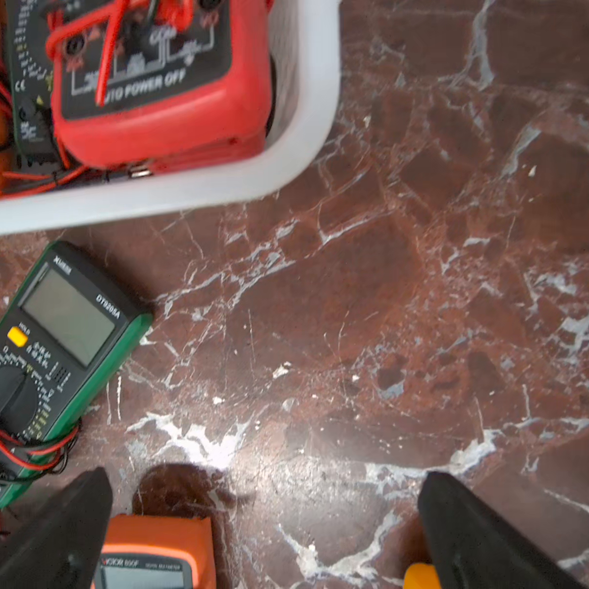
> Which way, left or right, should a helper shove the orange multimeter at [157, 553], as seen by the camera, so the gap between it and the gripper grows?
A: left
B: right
A
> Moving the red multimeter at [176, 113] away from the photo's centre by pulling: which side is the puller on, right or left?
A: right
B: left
B
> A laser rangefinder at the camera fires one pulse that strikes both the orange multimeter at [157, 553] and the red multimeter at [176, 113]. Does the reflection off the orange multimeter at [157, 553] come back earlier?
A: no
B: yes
A
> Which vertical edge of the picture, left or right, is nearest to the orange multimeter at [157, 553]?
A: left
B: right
A
